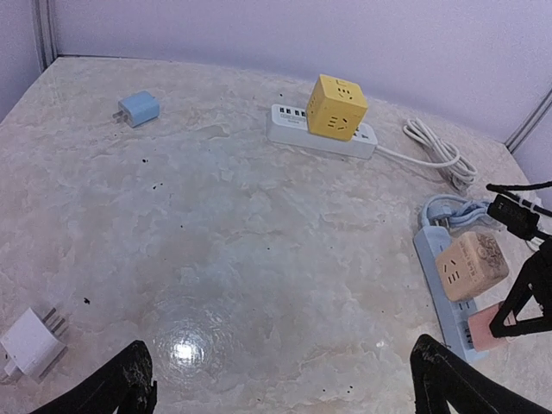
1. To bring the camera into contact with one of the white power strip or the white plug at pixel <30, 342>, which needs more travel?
the white power strip
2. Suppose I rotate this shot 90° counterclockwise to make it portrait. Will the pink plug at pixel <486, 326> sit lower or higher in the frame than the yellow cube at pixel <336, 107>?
higher
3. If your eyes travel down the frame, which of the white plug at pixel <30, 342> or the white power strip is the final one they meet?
the white plug
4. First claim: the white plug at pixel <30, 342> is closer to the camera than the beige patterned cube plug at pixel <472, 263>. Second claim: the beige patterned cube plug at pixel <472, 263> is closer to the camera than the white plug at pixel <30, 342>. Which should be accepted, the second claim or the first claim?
the first claim
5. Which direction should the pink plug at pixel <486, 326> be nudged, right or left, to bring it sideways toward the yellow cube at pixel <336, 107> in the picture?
left
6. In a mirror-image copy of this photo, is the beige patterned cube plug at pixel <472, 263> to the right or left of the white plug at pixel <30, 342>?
left
